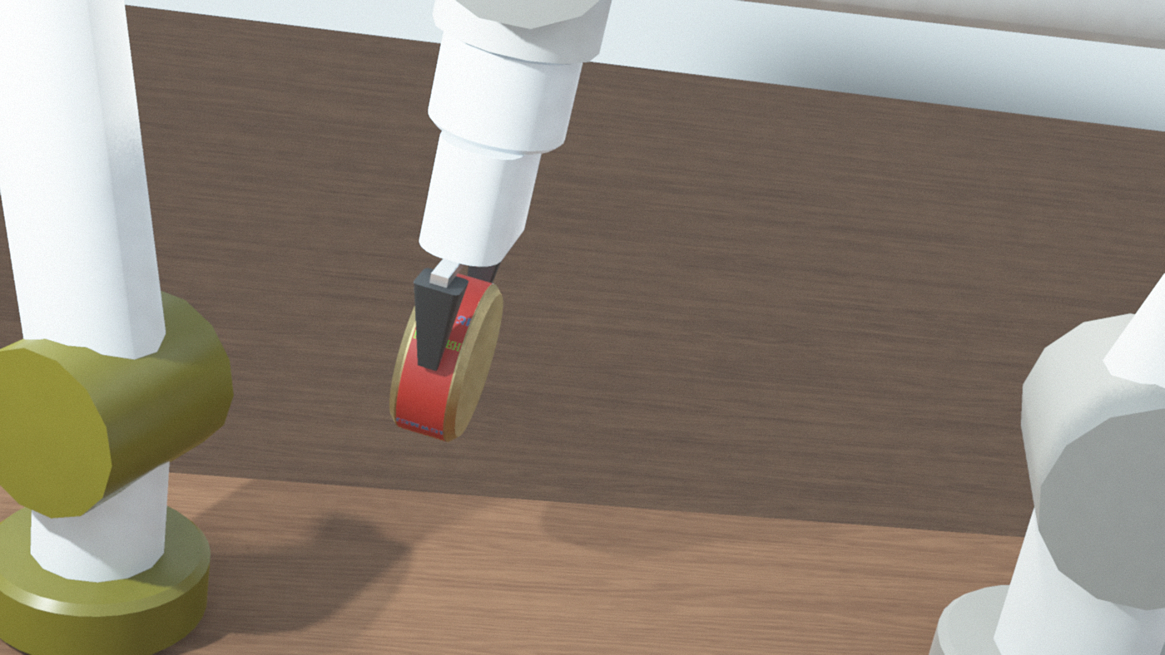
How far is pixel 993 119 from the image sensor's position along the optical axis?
17.628ft

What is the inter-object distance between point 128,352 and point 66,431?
4.5cm

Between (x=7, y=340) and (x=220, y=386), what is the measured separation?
2.288 m

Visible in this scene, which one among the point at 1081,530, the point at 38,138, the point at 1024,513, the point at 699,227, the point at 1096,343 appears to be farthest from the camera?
the point at 699,227

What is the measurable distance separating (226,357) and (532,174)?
0.174m

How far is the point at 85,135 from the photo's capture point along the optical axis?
0.710m

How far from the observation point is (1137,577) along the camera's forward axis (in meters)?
0.770

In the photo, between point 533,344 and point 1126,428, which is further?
point 533,344

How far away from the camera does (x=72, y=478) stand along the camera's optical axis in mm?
740

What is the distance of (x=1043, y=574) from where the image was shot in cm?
81.5

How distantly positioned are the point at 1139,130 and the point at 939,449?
9.388 feet

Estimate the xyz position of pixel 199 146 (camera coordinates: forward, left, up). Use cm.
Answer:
(397.2, 92.4, 43.7)

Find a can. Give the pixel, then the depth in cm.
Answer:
(458,371), 80.9 cm

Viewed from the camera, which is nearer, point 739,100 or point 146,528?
point 146,528

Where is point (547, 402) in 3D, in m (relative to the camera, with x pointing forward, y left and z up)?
(3.028, 0.064, -0.138)

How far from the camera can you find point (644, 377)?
318.9cm

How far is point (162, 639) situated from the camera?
2.602 ft

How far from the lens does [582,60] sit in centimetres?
76.1
